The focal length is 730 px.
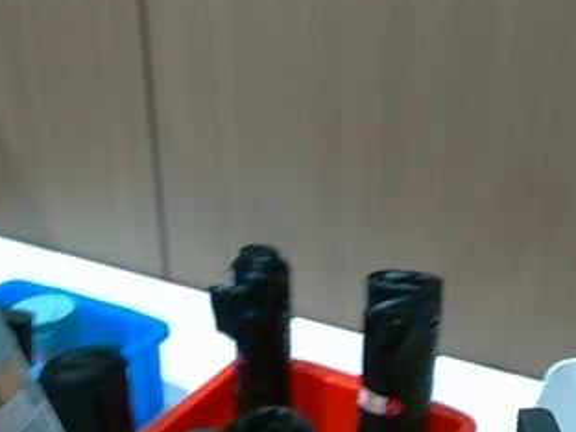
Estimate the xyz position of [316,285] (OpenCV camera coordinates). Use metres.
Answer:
(0.029, 0.067, 0.701)

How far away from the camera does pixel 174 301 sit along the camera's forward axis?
2.491 ft

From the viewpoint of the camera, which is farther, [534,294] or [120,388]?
[534,294]

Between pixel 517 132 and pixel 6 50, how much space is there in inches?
22.02

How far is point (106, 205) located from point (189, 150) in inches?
5.59

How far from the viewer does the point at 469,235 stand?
23.65 inches

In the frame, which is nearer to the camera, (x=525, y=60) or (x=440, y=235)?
(x=525, y=60)

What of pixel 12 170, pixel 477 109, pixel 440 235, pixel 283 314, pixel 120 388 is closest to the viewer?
pixel 120 388

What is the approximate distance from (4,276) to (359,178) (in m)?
0.426

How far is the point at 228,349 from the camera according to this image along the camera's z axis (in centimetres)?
67.3

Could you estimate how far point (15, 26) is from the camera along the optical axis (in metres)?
0.794

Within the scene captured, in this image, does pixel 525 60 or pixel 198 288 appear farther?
pixel 198 288

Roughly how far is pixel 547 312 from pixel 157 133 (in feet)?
1.351

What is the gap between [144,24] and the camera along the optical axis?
70.7 centimetres

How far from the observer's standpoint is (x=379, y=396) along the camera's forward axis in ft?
1.403

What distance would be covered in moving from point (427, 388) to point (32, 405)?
0.896 ft

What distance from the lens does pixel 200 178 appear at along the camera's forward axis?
734 mm

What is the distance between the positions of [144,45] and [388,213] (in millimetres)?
290

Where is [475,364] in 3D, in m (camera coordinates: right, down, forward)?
(0.167, 0.133, 0.637)

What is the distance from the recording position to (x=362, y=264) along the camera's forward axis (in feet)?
2.185

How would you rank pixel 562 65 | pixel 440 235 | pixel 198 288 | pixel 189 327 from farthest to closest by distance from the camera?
pixel 198 288 → pixel 189 327 → pixel 440 235 → pixel 562 65

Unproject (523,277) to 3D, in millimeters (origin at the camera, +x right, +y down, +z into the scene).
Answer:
(195, 51, 587)

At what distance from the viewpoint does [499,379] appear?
24.21 inches
